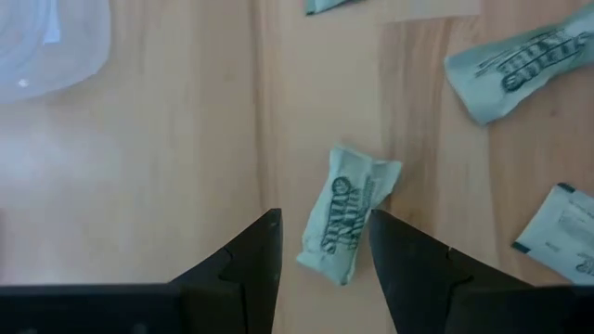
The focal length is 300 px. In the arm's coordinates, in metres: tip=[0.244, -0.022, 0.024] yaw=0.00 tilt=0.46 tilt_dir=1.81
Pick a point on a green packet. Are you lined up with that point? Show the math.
Green packet: at (362, 175)
Going straight down, the gripper lands at: (328, 218)
Error right in the image ≈ 0.015 m
Error up in the image ≈ 0.019 m
Image right, in the arm's axes = (cos(yaw), sin(yaw)) = (cos(0.00), sin(0.00)) = (1.000, 0.000)
Image up, in the arm's axes = (-sin(yaw), cos(yaw)) = (0.000, 1.000)
Move = error right * image right + error up * image up = 0.015 * (1.000, 0.000) + 0.019 * (0.000, 1.000) = (0.015, 0.019) m
New position = tip + move = (0.244, -0.022) + (0.015, 0.019) = (0.259, -0.003) m
Distance to move = sqrt(0.015^2 + 0.019^2) = 0.024 m
Lined up (within 0.02 m)? 0.024 >= 0.02, so no
